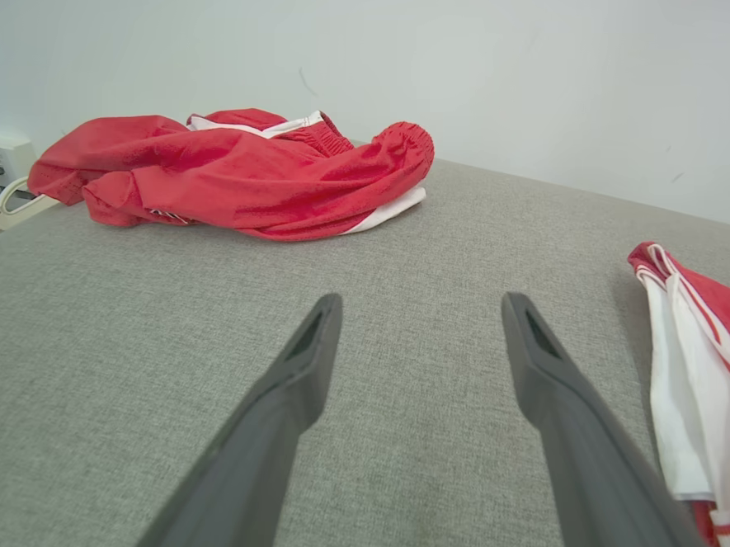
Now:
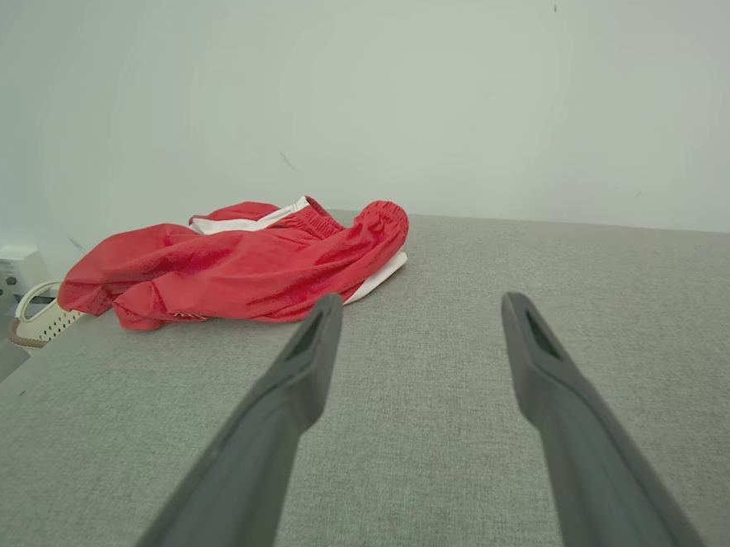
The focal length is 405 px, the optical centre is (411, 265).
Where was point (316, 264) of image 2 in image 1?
[322, 180]
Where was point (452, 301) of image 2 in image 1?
[471, 249]
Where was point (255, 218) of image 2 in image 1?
[260, 127]
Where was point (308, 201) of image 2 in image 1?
[322, 117]
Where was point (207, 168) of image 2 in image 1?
[216, 76]
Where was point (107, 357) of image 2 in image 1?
[69, 249]
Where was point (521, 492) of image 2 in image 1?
[531, 474]
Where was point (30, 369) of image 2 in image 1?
out of view
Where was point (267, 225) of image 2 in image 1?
[273, 135]
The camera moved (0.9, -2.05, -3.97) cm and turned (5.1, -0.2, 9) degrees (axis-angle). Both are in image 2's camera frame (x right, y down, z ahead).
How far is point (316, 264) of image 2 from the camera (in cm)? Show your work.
Match in image 1: (322, 180)
Lens distortion: small
Without the rotation = (322, 180) rotated by (-5.1, 0.2, -9) degrees = (315, 232)
Parallax in y = 232 - 264 = -32 px
Pixels from centre = 232 - 265 = -33 px
Depth = (focal length * move down - pixels from centre * move ahead) / parallax = (405 * (-2.05) - (-33) * (-3.97)) / (-32) = (-830.25 - 131.01) / (-32) = -961.26 / (-32) = 30.0 cm
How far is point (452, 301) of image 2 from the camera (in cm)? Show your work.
Match in image 1: (471, 249)
Lens distortion: small
Without the rotation = (471, 249) rotated by (-5.1, 0.2, -9) degrees = (472, 276)
Parallax in y = 276 - 301 = -25 px
Pixels from centre = 276 - 265 = 11 px
Depth = (focal length * move down - pixels from centre * move ahead) / parallax = (405 * (-2.05) - 11 * (-3.97)) / (-25) = (-830.25 - (-43.67)) / (-25) = -786.58 / (-25) = 31.5 cm
